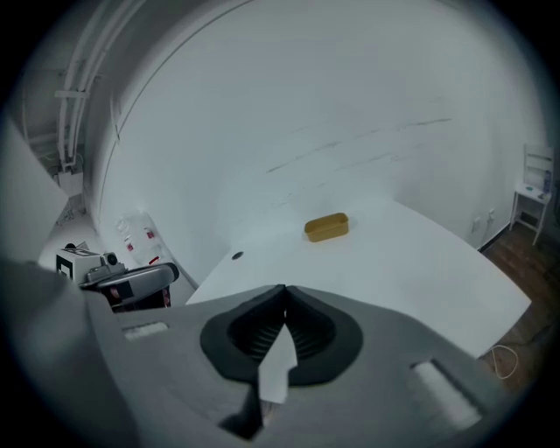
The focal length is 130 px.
**Question:** Can you tell how far the spot at pixel (177, 299) is from the camera?
**Answer:** 925 mm.

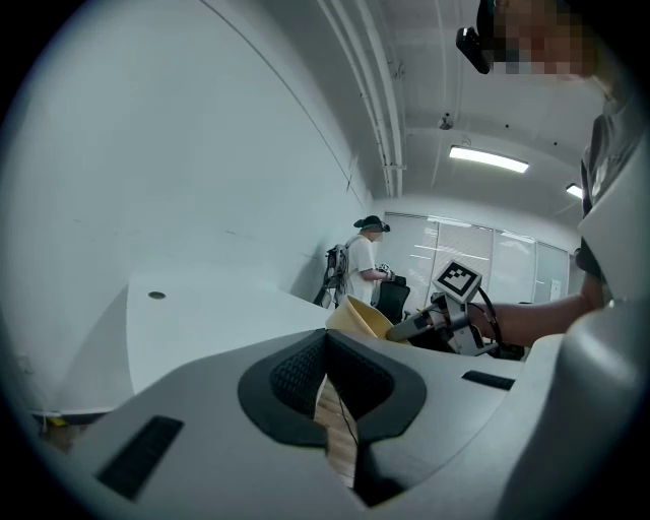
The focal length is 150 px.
**Question:** Can you tell how far the spot at pixel (425, 191) is from the camera?
**Answer:** 2950 mm.

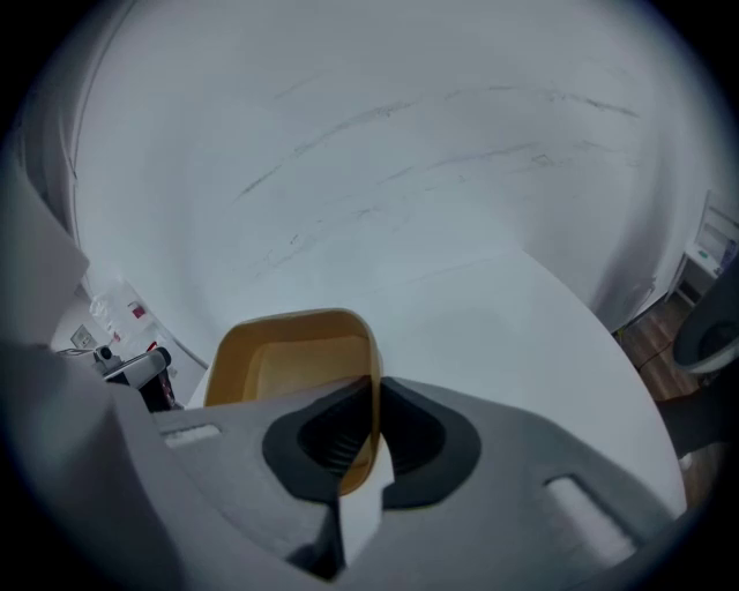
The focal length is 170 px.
**Question:** Can you tell how far the container at (291, 352) is from the camera?
**Answer:** 155 mm.

